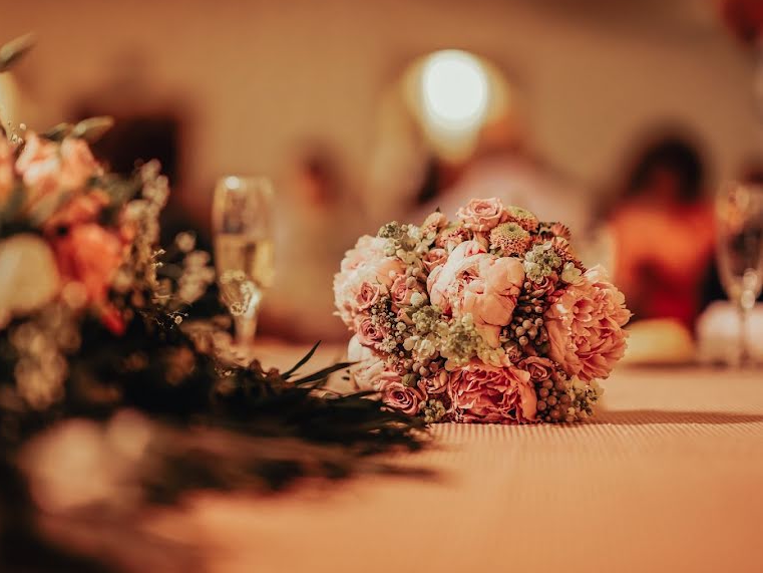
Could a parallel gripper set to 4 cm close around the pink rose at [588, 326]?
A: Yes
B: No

B: No

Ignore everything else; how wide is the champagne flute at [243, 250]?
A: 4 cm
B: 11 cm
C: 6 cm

C: 6 cm

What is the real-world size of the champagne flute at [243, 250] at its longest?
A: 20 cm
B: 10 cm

A: 20 cm

